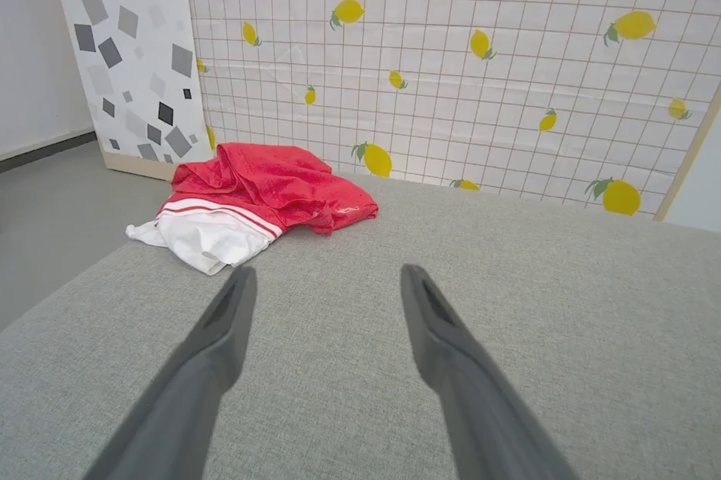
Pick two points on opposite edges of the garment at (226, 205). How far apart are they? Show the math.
Physical span ≈ 23.4 cm
Edge pixels: (131, 238), (330, 170)
Span in pixels = √((330 − 131)² + (238 − 170)²) = 210 px
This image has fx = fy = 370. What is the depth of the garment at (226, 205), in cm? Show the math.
Depth = focal length × physical span / span in pixels = 370 × 23.4 / 210 = 41.2 cm
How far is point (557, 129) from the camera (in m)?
0.815
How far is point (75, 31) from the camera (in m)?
1.175
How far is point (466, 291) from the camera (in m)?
0.296
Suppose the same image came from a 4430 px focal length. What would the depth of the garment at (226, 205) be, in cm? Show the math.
Depth = focal length × physical span / span in pixels = 4430 × 23.4 / 210 = 493.6 cm
